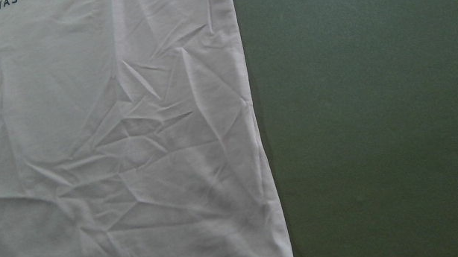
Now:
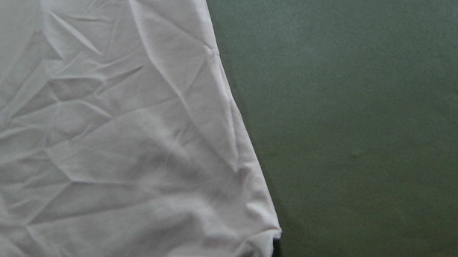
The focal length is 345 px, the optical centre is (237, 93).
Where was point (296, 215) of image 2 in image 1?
[307, 246]
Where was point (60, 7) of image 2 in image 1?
[130, 56]
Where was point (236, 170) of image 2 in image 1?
[260, 206]
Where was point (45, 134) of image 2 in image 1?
[119, 162]
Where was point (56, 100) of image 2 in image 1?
[127, 135]
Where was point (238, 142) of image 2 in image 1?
[263, 182]
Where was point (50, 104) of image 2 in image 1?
[122, 138]
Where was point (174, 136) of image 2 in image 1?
[214, 173]
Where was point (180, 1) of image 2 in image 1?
[223, 55]
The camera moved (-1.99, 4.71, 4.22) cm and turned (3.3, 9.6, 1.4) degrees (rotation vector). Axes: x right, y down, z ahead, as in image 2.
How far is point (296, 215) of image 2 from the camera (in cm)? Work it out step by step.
In image 1: (307, 246)
Lens distortion: small
With the camera's turn undone = (307, 246) rotated by (-3.3, -9.6, -1.4) degrees = (253, 266)
Shift in y = 266 - 215 = 51 px
Pixels from centre = 266 - 93 = 173 px
Depth = (focal length × move down - pixels from centre × move ahead) / shift = (345 × 4.71 - 173 × 4.22) / 51 = (1624.95 - 730.06) / 51 = 894.89 / 51 = 17.5 cm
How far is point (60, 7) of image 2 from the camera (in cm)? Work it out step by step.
In image 1: (130, 56)
Lens distortion: small
With the camera's turn undone = (130, 56) rotated by (-3.3, -9.6, -1.4) degrees = (62, 78)
Shift in y = 78 - 7 = 71 px
Pixels from centre = 78 - 93 = -15 px
Depth = (focal length × move down - pixels from centre × move ahead) / shift = (345 × 4.71 - (-15) × 4.22) / 71 = (1624.95 - (-63.3)) / 71 = 1688.25 / 71 = 23.8 cm
